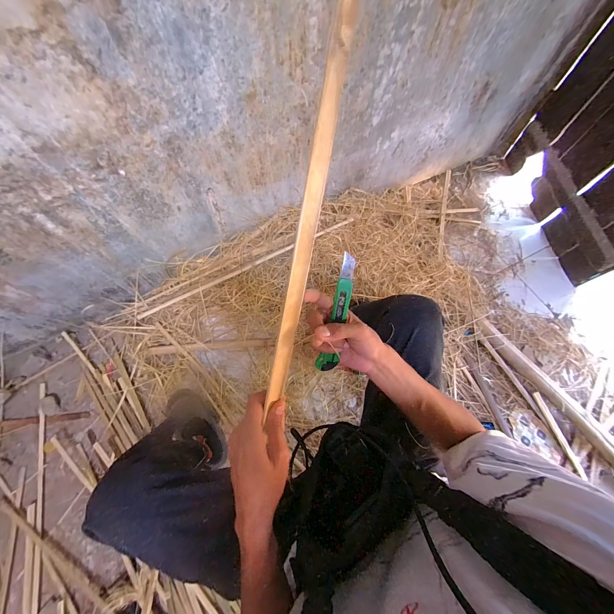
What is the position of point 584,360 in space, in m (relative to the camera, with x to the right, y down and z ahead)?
(1.091, 0.208, 1.012)

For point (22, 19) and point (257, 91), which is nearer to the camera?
point (22, 19)

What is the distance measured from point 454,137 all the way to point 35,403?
1.987m

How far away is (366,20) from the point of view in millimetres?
634

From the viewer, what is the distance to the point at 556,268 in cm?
115.5

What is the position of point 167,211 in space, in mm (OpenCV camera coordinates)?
(-442, -301, 814)

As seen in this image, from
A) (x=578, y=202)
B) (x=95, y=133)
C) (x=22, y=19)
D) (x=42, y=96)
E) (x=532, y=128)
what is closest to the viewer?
(x=22, y=19)

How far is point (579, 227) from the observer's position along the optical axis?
1132 millimetres

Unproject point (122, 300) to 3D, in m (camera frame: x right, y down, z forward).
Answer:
(-0.729, -0.025, 1.016)

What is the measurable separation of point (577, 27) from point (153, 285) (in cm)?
188.2

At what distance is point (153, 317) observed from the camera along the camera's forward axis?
3.331ft

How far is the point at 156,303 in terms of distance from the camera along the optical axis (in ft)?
3.371

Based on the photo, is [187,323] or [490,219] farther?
[490,219]

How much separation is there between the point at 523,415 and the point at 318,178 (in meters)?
1.110

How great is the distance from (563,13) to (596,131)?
16.70 inches

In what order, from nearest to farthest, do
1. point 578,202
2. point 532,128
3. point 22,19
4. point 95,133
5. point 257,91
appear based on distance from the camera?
1. point 22,19
2. point 95,133
3. point 257,91
4. point 578,202
5. point 532,128

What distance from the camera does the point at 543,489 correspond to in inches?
9.33

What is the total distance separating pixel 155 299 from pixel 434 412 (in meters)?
1.038

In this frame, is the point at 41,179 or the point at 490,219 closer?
the point at 41,179

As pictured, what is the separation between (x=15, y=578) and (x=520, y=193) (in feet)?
7.890

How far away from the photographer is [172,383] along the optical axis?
3.135ft

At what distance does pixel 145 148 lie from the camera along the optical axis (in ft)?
2.105

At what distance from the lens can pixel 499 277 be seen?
111.9cm
